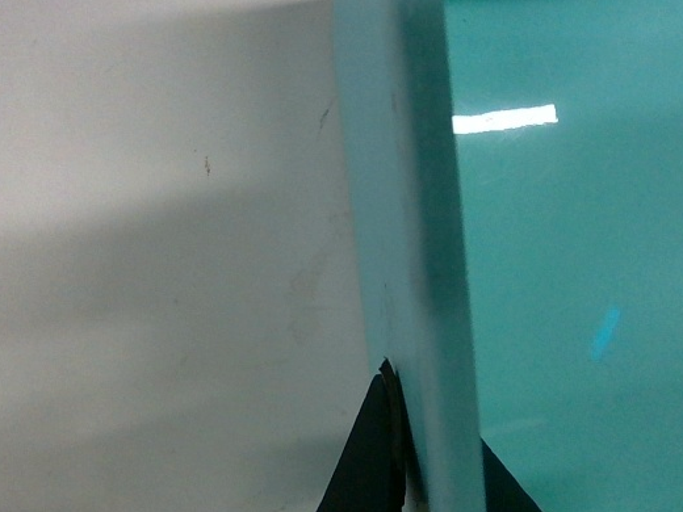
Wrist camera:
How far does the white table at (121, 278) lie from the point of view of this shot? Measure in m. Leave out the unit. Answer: 0.144
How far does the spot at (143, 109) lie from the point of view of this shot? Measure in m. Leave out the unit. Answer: 0.144
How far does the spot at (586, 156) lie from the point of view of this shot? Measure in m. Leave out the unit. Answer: 0.142
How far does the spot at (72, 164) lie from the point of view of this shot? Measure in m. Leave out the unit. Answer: 0.143
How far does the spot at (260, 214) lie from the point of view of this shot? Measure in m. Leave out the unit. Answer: 0.147
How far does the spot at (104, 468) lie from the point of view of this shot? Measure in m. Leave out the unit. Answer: 0.146
